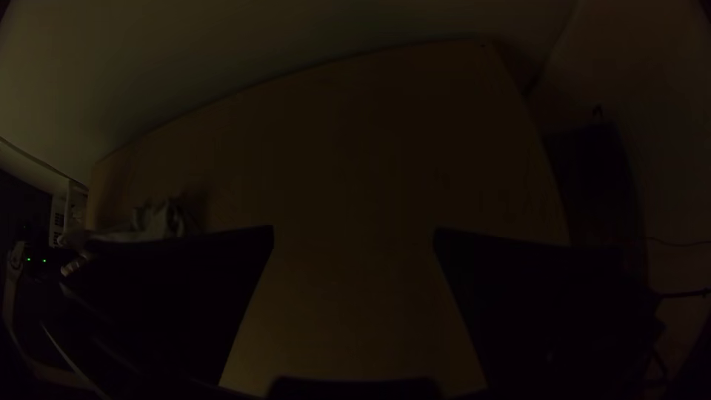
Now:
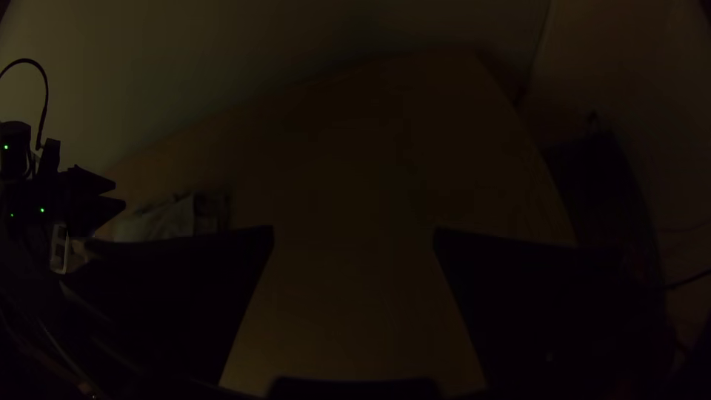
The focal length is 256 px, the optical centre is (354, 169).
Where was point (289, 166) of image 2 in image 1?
[291, 173]
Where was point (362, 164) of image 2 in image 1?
[371, 178]
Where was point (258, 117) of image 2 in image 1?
[254, 110]
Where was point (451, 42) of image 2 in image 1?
[469, 31]
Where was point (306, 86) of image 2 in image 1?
[308, 75]
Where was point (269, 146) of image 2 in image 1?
[267, 147]
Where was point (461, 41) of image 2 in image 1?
[479, 30]
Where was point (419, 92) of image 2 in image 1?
[435, 94]
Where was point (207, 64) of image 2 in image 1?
[195, 52]
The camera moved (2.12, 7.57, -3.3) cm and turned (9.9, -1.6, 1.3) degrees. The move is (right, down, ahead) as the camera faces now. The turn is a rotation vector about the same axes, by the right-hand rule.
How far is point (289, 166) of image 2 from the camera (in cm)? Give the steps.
In image 1: (291, 173)
Lens distortion: small
Without the rotation = (291, 173) rotated by (-9.9, 1.6, -1.3) degrees = (298, 219)
Shift in y = 219 - 166 = 53 px
Pixels from centre = 219 - 169 = 50 px
Depth = (focal length · move down - pixels from centre · move ahead) / shift = (256 · 7.57 - 50 · (-3.3)) / 53 = (1937.92 - (-165)) / 53 = 2102.92 / 53 = 39.7 cm
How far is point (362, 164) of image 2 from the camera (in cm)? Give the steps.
In image 1: (371, 178)
Lens distortion: small
Without the rotation = (371, 178) rotated by (-9.9, 1.6, -1.3) degrees = (379, 223)
Shift in y = 223 - 164 = 59 px
Pixels from centre = 223 - 169 = 54 px
Depth = (focal length · move down - pixels from centre · move ahead) / shift = (256 · 7.57 - 54 · (-3.3)) / 59 = (1937.92 - (-178.2)) / 59 = 2116.12 / 59 = 35.9 cm
